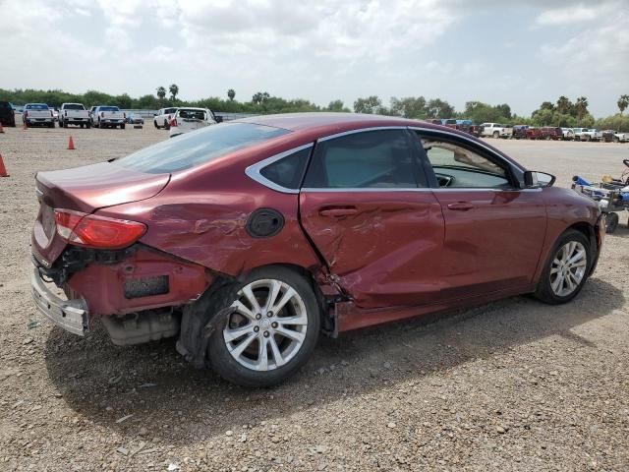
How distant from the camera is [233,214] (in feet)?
9.63

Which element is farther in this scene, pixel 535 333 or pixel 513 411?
pixel 535 333

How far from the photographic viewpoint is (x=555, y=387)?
11.0ft

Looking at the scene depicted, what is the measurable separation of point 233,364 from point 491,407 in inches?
62.3

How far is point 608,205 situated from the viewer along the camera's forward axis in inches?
305

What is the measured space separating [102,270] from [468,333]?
2.81 metres

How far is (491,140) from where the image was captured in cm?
5316

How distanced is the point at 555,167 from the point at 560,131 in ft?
151

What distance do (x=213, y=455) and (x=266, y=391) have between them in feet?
2.14

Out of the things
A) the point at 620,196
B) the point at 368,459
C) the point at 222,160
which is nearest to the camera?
the point at 368,459

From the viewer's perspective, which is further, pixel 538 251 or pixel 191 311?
pixel 538 251

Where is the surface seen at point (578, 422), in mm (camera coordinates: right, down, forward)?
(1542, 1089, 3008)

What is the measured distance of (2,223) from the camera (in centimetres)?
698

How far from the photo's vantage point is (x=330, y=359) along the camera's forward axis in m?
3.64

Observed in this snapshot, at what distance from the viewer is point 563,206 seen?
15.2 feet

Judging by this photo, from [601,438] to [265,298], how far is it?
2067 millimetres

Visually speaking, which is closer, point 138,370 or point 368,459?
point 368,459

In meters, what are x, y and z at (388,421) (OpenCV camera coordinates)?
(0.43, 1.06, 2.95)

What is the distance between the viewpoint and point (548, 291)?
186 inches

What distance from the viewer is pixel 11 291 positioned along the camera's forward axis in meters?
4.57

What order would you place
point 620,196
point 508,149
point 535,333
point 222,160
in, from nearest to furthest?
point 222,160, point 535,333, point 620,196, point 508,149

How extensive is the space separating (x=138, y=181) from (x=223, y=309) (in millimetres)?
901

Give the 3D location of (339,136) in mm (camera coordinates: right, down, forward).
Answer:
(170, -678, 3496)
